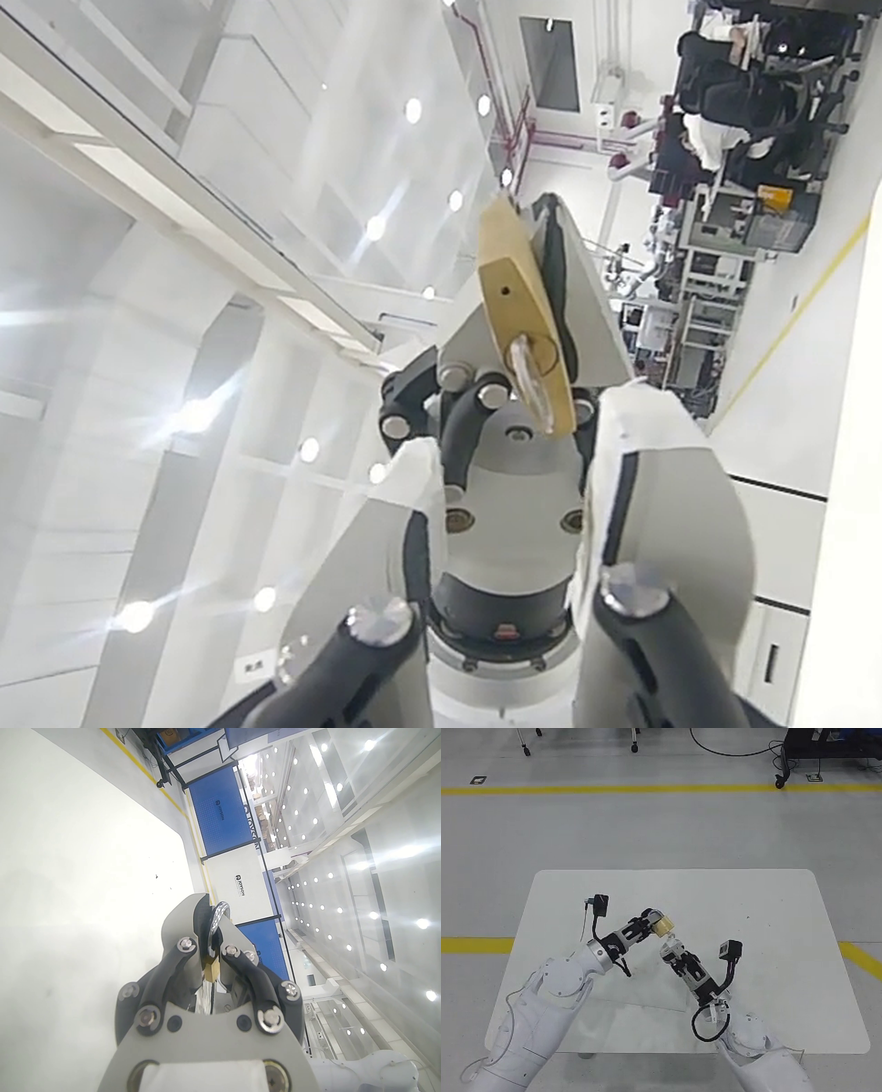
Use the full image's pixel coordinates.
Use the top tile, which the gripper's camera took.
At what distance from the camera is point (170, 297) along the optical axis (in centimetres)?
381.0

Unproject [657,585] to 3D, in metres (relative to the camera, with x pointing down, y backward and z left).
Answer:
(0.028, -0.082, -0.029)

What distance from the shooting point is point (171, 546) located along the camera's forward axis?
13.840 feet

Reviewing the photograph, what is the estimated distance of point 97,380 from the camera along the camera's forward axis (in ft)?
11.367

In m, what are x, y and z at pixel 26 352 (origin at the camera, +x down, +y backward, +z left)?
(-0.063, -3.081, 1.897)

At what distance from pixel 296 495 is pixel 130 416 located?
72.90 inches

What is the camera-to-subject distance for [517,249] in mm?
142

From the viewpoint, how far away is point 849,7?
343.6 cm

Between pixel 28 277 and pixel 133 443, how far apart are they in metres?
1.091

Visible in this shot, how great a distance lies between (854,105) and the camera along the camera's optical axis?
3749mm

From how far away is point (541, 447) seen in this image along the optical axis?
186 mm

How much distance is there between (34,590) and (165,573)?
965 millimetres

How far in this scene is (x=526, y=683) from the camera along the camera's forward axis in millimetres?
229

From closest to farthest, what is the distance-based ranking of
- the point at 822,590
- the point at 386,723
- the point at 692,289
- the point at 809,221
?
1. the point at 386,723
2. the point at 822,590
3. the point at 809,221
4. the point at 692,289

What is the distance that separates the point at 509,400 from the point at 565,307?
36 millimetres

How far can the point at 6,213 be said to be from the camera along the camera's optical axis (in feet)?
9.463

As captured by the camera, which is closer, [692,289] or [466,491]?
[466,491]

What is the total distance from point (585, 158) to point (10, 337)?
522.1cm

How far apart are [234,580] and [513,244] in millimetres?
5140

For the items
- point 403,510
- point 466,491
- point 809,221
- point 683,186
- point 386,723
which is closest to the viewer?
point 386,723

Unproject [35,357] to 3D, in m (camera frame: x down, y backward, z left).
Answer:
(-0.038, -3.134, 1.883)

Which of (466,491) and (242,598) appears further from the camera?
(242,598)

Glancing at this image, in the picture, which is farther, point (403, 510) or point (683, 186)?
point (683, 186)
